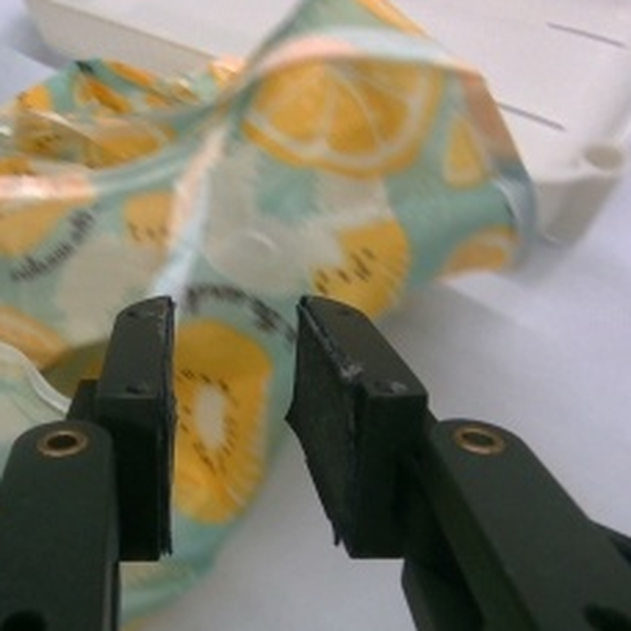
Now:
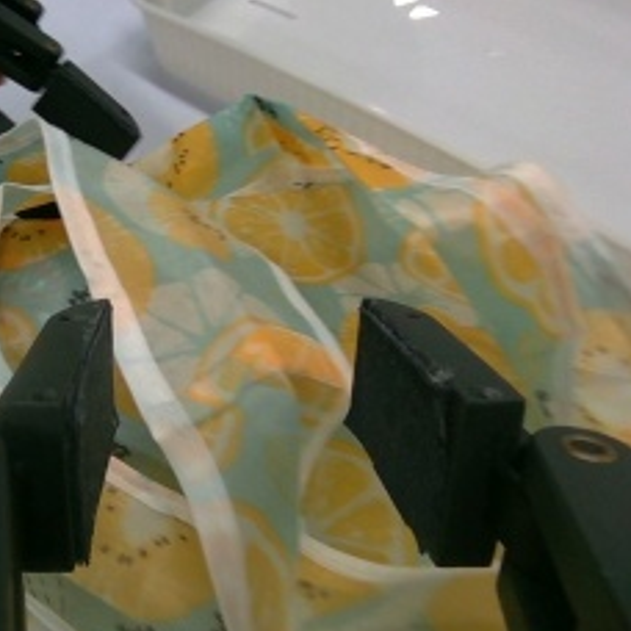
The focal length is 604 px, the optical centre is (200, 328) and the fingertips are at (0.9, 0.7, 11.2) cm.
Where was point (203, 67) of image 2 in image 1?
[83, 41]
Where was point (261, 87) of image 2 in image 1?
[130, 52]
